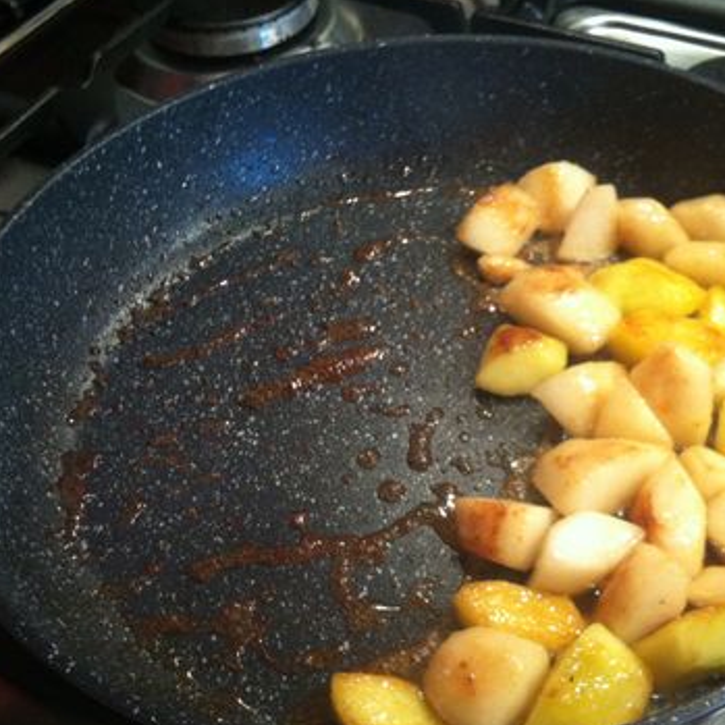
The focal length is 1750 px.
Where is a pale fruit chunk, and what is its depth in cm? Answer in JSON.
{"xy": [595, 472], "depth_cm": 44.8}
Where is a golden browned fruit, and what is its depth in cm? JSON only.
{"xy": [520, 611], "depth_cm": 42.9}
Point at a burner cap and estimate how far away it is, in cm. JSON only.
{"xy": [237, 28], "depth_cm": 57.4}
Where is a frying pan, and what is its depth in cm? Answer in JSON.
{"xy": [331, 379], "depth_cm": 49.5}
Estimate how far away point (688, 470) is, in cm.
45.4
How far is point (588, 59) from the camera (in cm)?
52.5
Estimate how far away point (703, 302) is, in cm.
49.7
